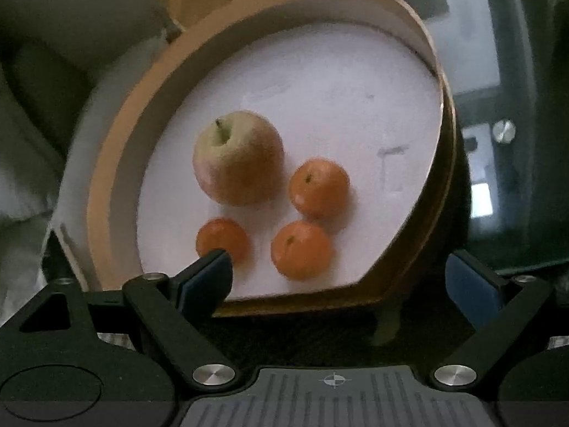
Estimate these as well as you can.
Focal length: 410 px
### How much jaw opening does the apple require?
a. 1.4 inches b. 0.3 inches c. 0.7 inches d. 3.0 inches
d

